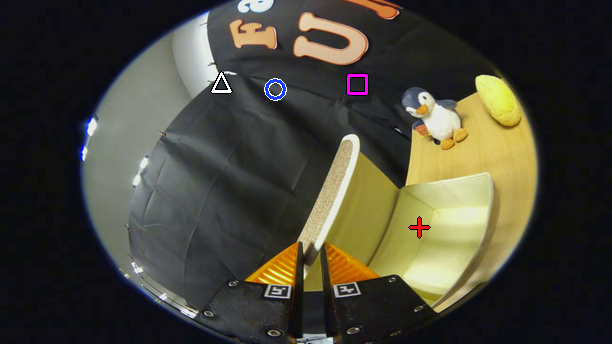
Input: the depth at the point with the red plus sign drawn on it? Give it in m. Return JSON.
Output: {"estimate_m": 0.266}
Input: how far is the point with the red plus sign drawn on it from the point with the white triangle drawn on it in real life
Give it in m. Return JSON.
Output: {"estimate_m": 1.504}
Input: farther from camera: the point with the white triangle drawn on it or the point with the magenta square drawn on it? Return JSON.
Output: {"estimate": "point with the white triangle drawn on it"}
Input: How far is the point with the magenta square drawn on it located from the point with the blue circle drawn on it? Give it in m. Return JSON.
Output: {"estimate_m": 0.498}
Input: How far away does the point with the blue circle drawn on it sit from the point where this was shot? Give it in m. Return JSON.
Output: {"estimate_m": 0.815}
